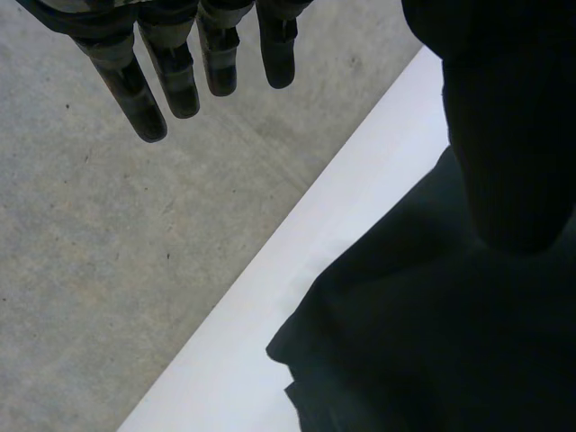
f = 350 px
(1) Does the gap between the lens and the spot at <125, 347> exceed 60 cm? Format: JSON
Solution: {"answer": false}
(2) What's the depth of the spot at <85, 184> in this frame, in centimetres? Format: JSON
Solution: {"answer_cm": 45.3}
(3) So how far is the spot at <3, 163> from the spot at <125, 347>, in centimetres? Format: JSON
Solution: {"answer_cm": 27.9}
(4) Is it more than 100 cm from the camera to the spot at <40, 320>? Format: JSON
Solution: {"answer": false}
(5) What's the range from the camera to the spot at <3, 163>, in centimetres? Format: JSON
Solution: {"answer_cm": 42.2}
(6) The spot at <22, 171> is how far from the camera, in centimetres? Format: JSON
Solution: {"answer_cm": 42.9}
(7) does the spot at <80, 359> exceed 77 cm in distance from the camera
Format: JSON
Solution: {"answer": false}
(8) the camera and the spot at <427, 105> less than 20 cm apart? Format: JSON
Solution: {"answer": false}
